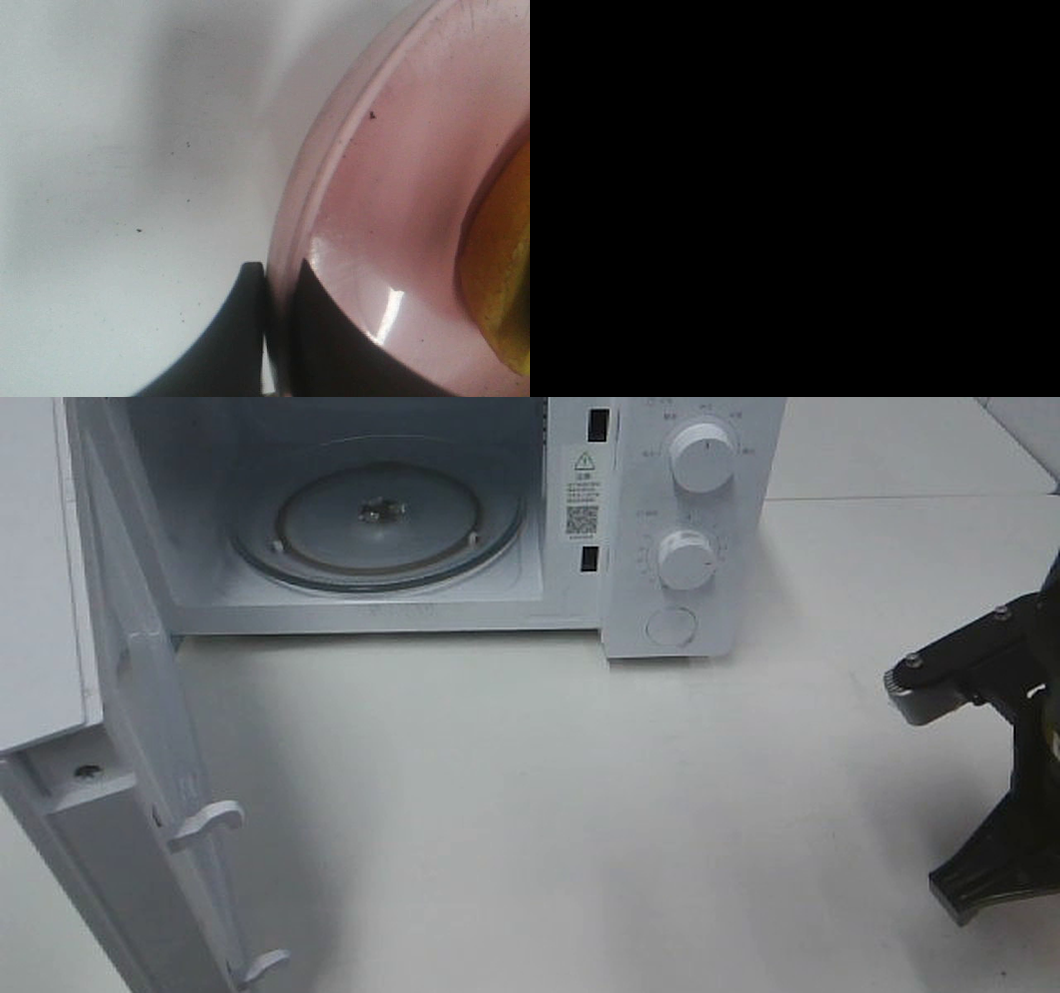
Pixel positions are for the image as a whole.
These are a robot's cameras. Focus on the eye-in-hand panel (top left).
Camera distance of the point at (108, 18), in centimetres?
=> 14.4 centimetres
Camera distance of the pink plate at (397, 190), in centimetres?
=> 13.5 centimetres
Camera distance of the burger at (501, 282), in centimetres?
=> 13.8 centimetres
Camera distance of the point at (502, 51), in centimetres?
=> 13.1 centimetres
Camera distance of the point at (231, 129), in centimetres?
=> 17.7 centimetres
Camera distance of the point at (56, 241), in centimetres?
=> 15.9 centimetres
